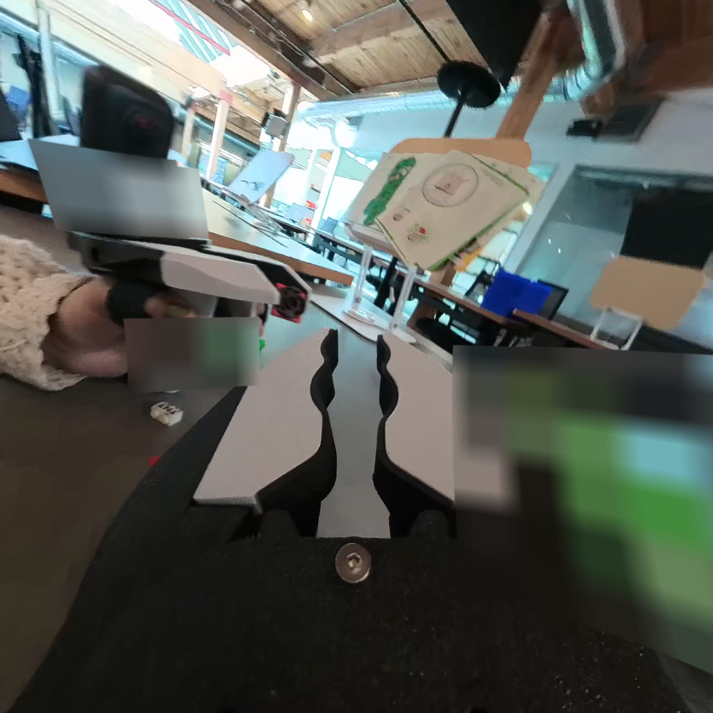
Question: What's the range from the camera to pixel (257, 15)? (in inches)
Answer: around 174 in

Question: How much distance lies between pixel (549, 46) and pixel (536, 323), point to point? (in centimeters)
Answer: around 246 cm

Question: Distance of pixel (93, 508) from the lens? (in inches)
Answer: around 6 in

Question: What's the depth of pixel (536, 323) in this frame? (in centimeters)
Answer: around 151 cm

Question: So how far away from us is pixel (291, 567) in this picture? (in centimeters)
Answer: around 5 cm

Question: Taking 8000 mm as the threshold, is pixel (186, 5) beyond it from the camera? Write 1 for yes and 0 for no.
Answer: 0

